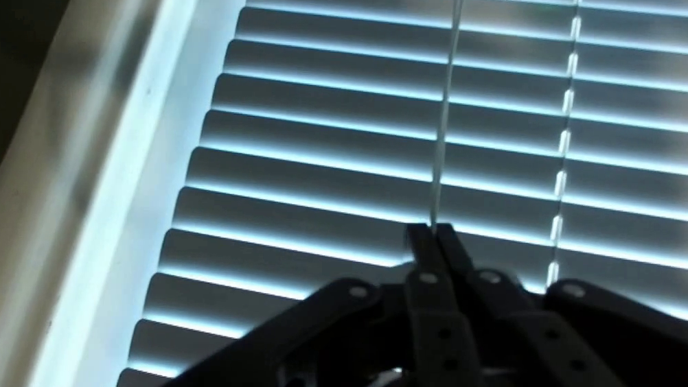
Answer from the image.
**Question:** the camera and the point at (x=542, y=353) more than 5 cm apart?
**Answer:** yes

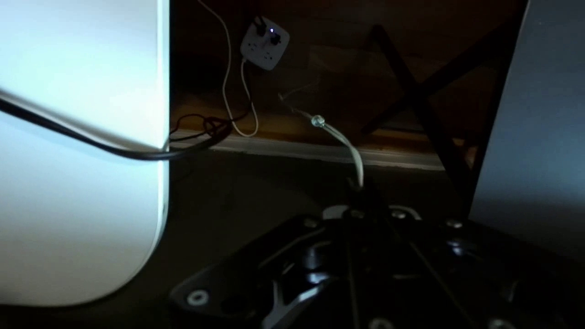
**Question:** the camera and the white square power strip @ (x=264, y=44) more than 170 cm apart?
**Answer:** no

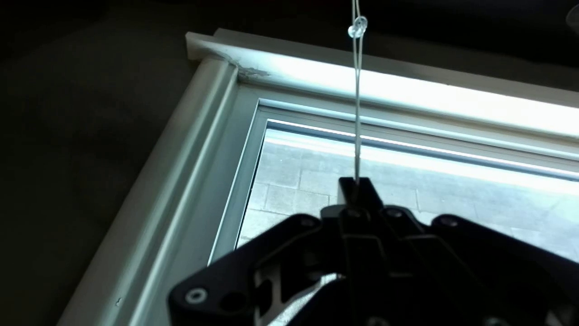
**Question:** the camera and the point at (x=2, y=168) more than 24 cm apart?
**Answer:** yes

